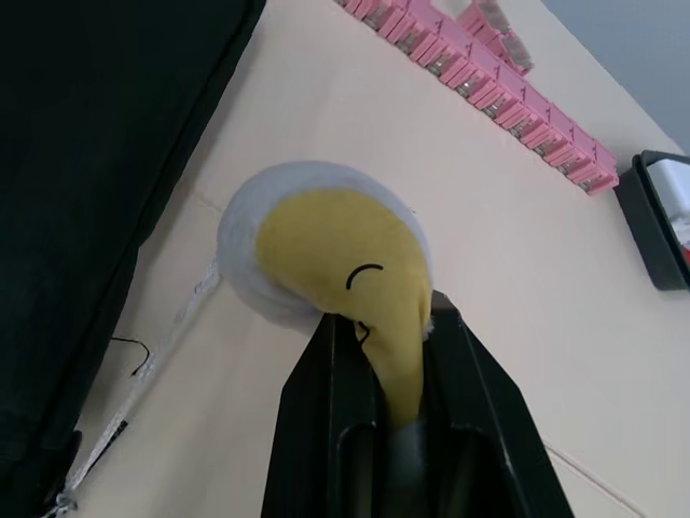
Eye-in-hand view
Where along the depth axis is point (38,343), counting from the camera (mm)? 108
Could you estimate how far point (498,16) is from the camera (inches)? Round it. 12
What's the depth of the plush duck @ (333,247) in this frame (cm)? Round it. 7
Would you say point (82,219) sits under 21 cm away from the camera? yes
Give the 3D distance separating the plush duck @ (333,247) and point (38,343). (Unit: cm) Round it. 9
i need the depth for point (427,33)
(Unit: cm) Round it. 27
